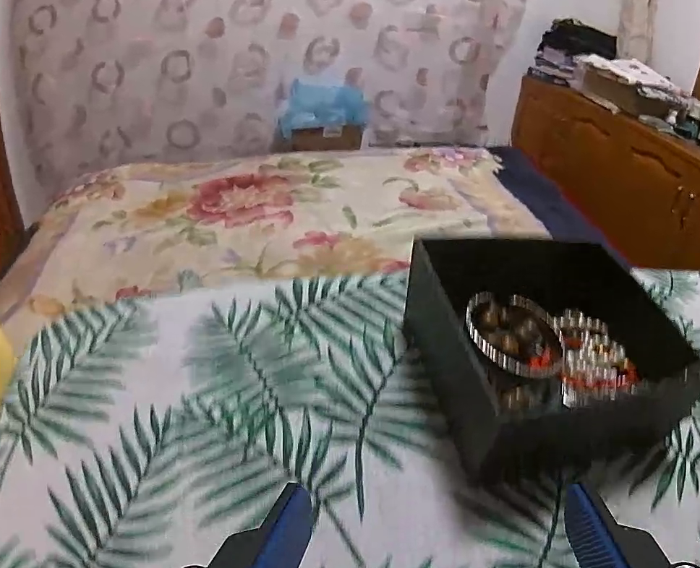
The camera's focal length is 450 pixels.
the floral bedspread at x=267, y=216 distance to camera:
1.01 m
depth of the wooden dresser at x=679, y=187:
1.18 m
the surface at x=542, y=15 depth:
1.79 m
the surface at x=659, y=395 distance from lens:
0.16 m
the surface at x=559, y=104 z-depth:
1.78 m
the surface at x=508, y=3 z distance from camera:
1.73 m
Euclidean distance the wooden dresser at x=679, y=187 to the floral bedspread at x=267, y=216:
1.29 m
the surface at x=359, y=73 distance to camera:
1.89 m
